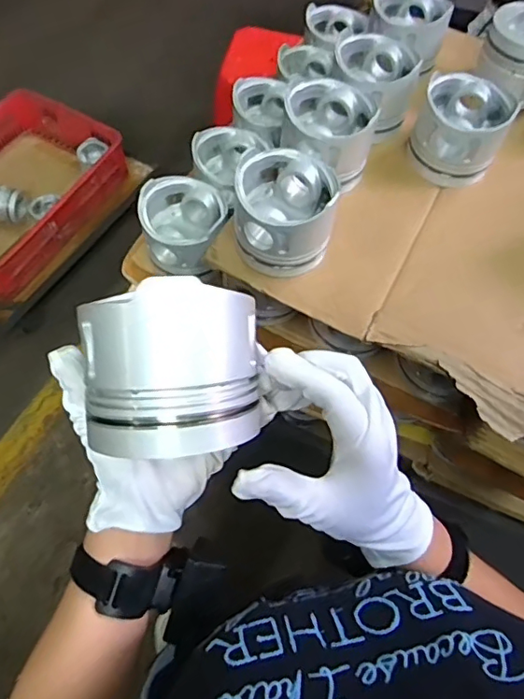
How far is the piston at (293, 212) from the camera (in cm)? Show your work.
Edges: (286, 148), (286, 277)
Real span ≈ 13.6 cm
Span in the image = 277 - 148 = 129 px
Focal length ≈ 530 px
Depth = focal length · real span / span in the image = 530 · 13.6 / 129 = 55.9 cm
